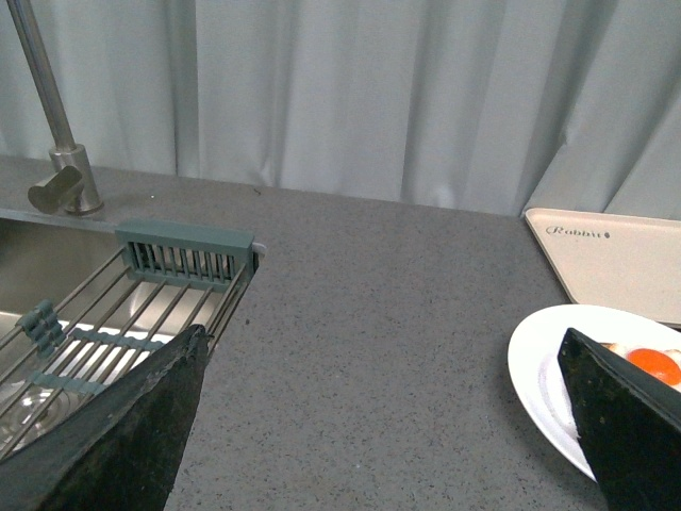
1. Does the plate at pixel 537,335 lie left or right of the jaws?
The answer is right.
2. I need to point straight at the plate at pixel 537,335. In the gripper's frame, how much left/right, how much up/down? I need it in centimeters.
Move 18.7 cm to the right and 20.8 cm down.
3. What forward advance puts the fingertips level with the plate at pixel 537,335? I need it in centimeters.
It's 24.9 cm.
